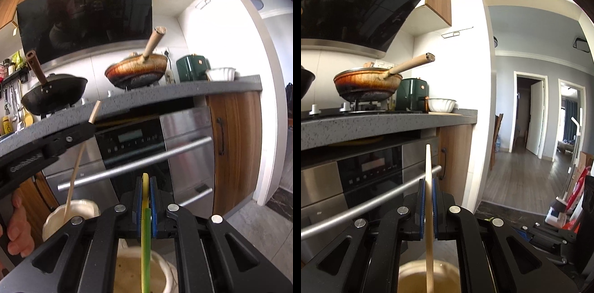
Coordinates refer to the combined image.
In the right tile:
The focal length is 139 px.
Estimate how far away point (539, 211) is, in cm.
93.7
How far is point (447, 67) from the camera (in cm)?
88.3
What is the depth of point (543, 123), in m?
2.48
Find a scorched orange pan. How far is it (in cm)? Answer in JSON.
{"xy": [368, 86], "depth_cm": 43.4}
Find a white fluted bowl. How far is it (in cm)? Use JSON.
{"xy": [441, 104], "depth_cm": 80.0}
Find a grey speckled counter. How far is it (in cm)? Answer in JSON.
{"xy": [339, 133], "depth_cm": 20.4}
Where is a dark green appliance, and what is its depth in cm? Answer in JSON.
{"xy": [412, 94], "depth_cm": 88.9}
